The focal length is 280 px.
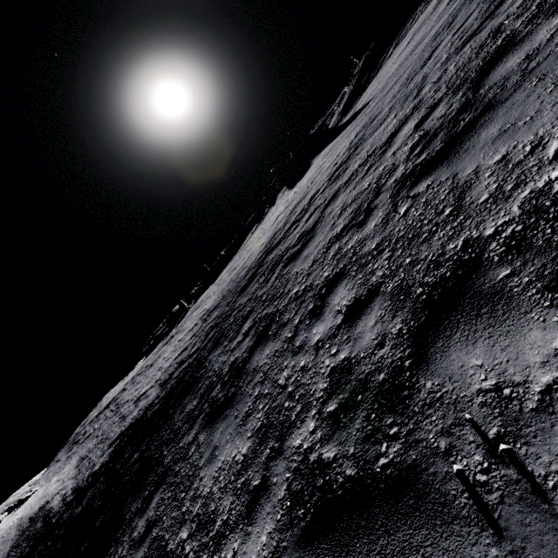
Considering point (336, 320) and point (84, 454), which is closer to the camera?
point (336, 320)

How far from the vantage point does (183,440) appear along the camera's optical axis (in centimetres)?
648

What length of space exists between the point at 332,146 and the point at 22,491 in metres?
60.8

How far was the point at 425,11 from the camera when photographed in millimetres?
19453

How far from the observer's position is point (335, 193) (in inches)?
303

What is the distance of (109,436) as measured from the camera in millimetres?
15977

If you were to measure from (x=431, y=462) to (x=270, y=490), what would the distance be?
1.86 metres

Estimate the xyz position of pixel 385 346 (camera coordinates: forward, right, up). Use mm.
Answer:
(2602, 996, -630)

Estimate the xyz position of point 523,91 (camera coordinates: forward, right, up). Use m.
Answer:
(3.02, 2.65, 2.03)

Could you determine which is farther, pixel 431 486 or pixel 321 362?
pixel 321 362

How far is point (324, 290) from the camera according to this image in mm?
4465

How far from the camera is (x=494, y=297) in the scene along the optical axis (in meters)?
1.95

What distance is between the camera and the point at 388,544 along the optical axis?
5.41ft

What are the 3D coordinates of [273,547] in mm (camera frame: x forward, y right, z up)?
(2396, -49, -2310)

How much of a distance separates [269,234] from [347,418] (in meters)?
12.5

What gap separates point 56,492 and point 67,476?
94 centimetres

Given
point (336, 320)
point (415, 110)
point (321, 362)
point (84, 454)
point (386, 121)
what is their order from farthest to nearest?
point (84, 454)
point (386, 121)
point (415, 110)
point (336, 320)
point (321, 362)

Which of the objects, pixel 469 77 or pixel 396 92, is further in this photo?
pixel 396 92

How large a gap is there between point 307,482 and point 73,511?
1471 centimetres

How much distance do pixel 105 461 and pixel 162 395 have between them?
443 centimetres

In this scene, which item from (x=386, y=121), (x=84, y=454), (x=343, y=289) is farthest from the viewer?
(x=84, y=454)

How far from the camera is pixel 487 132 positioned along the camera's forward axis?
3.14 meters

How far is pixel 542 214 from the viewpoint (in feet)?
6.54
